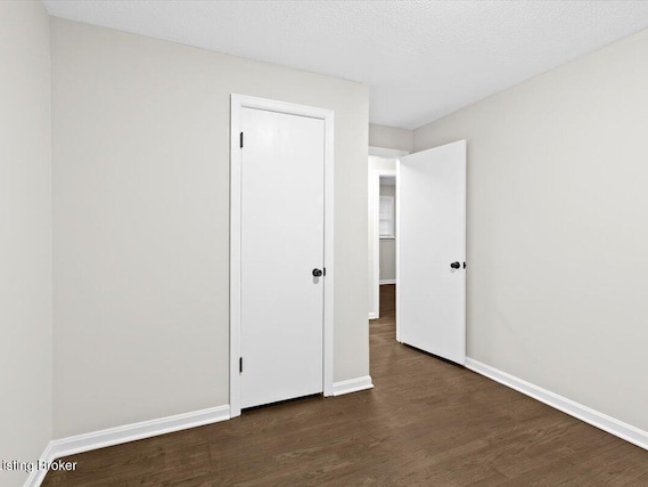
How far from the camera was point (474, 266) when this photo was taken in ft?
11.1

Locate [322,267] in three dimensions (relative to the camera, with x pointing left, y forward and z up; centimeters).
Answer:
(1, 271, -19)

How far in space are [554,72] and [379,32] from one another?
147 cm

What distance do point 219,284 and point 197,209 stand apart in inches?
21.0

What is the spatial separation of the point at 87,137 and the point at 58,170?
0.82ft

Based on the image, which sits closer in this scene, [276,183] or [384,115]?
[276,183]

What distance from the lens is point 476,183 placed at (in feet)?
11.0

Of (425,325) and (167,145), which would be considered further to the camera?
(425,325)

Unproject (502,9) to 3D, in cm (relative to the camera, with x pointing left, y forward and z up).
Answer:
(-100, 196, 131)

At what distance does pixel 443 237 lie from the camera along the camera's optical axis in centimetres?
351

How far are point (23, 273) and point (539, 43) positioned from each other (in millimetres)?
3268

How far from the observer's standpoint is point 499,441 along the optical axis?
215cm

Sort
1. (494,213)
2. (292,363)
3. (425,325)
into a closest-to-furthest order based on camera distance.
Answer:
(292,363), (494,213), (425,325)

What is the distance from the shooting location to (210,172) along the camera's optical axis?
2.32 metres

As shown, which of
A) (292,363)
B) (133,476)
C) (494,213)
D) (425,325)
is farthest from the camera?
(425,325)

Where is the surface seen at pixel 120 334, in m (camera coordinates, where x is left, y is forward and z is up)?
(1.27, 2.09, -0.57)

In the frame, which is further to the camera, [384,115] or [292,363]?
[384,115]

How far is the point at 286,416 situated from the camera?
7.91ft

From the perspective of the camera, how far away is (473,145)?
3.36 m

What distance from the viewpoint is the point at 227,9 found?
6.30 feet

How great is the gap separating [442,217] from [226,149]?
2236 millimetres

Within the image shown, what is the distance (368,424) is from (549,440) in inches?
43.7

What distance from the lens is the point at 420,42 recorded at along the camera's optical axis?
2.30m
